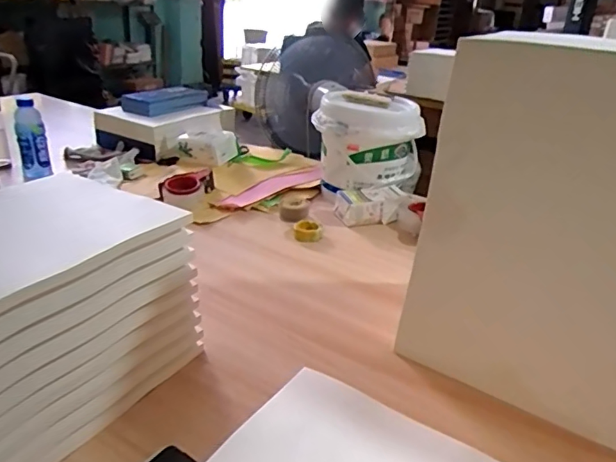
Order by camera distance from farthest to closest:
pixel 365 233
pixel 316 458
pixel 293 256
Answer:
pixel 365 233 > pixel 293 256 > pixel 316 458

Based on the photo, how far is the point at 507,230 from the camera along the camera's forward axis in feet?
2.137

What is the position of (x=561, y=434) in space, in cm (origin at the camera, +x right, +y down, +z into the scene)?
(33.2, 26.8, 65.6)

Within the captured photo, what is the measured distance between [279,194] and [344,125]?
23.8 cm

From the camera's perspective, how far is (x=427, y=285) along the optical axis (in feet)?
2.361

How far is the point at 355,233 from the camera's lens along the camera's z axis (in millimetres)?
1123

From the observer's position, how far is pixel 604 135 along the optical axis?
1.852ft

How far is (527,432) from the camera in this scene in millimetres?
672

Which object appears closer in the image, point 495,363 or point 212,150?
point 495,363

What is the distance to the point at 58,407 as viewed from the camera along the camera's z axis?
55.5 cm

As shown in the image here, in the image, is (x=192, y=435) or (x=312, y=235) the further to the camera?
(x=312, y=235)

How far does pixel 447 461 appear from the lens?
0.463 m

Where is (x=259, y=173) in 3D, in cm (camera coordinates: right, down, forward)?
(-13.1, -15.3, 133.2)

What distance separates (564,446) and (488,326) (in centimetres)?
17.4

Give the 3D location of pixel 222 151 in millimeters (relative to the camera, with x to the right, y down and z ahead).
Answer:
(-231, -214, 1350)

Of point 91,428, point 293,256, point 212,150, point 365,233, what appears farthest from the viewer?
point 212,150

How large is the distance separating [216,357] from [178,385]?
2.86 inches

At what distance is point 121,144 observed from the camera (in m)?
1.446

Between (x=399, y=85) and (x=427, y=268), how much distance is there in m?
2.258

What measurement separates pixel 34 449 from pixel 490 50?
25.86 inches

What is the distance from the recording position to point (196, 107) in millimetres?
1604

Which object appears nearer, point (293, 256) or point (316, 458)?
point (316, 458)

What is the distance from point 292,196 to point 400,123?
1.031ft
